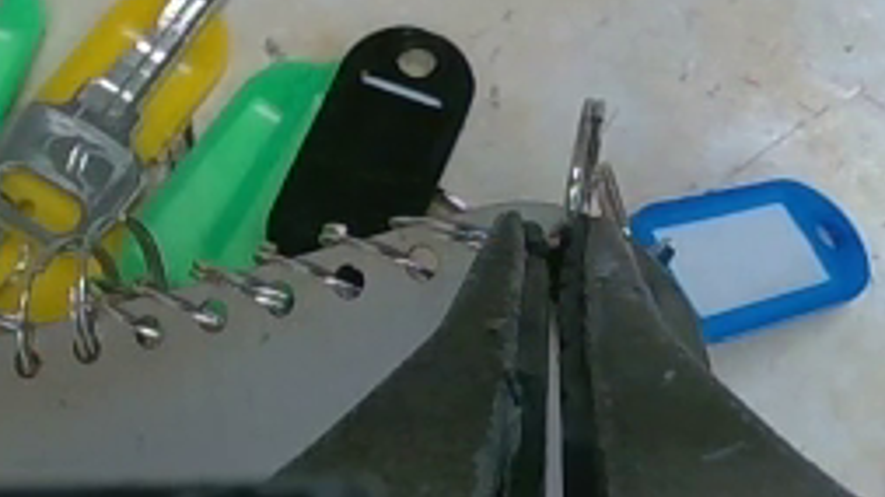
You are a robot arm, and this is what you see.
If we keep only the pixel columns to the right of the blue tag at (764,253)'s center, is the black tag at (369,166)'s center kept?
No

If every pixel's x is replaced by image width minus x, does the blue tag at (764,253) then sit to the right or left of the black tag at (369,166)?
Left

